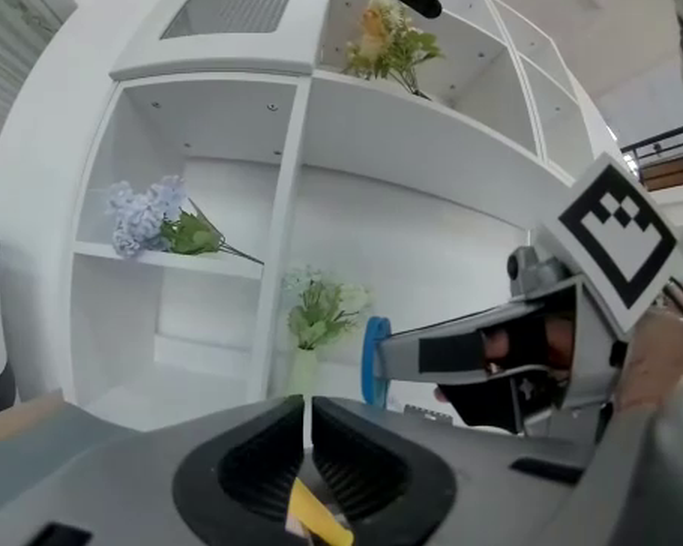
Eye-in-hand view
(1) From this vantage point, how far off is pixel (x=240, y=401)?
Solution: Pixel (x=240, y=401) sits about 13.4 inches away.
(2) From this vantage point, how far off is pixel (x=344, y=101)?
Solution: Pixel (x=344, y=101) sits about 10.8 inches away.
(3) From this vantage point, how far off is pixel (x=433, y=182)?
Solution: Pixel (x=433, y=182) sits about 18.9 inches away.
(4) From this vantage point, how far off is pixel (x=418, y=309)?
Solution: Pixel (x=418, y=309) sits about 21.1 inches away.
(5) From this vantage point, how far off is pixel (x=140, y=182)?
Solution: Pixel (x=140, y=182) sits about 10.8 inches away.
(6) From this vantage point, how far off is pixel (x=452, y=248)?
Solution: Pixel (x=452, y=248) sits about 22.1 inches away.
